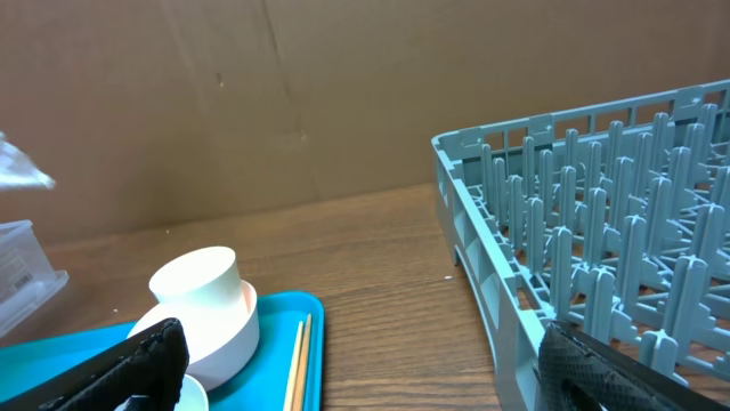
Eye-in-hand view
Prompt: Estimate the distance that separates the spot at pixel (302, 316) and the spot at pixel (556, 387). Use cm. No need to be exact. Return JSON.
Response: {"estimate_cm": 33}

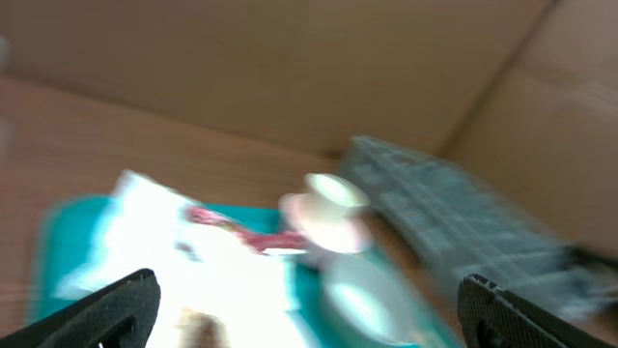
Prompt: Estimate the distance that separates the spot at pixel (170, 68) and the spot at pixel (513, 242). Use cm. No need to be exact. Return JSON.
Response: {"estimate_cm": 84}

